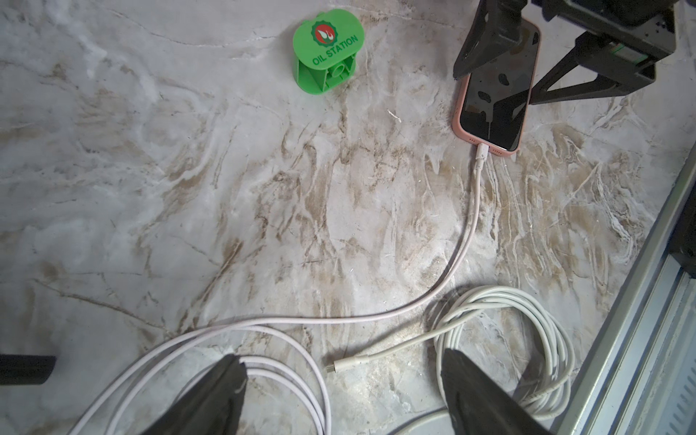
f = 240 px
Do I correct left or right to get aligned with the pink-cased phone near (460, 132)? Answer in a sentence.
The lateral correction needed for the pink-cased phone near (460, 132) is to the right.
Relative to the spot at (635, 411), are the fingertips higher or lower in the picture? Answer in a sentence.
The fingertips are higher in the picture.
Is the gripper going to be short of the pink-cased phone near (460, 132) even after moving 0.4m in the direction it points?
nope
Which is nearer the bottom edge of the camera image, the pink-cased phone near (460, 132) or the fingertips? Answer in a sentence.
The fingertips are nearer the bottom of the camera image than the pink-cased phone near (460, 132).
